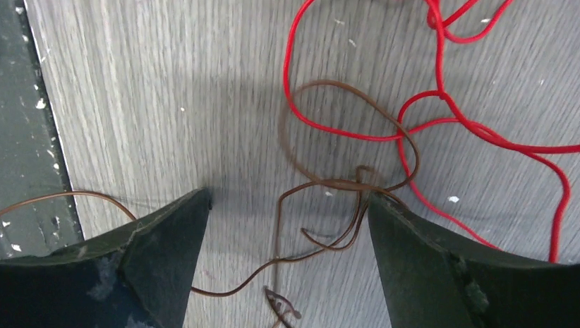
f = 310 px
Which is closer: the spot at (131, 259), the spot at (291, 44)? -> The spot at (131, 259)
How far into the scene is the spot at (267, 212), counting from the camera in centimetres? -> About 15.7 cm
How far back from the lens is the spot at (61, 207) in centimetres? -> About 15.9 cm
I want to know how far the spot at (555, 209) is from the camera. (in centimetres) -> About 15.1 cm
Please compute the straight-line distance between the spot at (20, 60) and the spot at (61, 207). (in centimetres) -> About 7.5 cm
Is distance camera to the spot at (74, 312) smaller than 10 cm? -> Yes
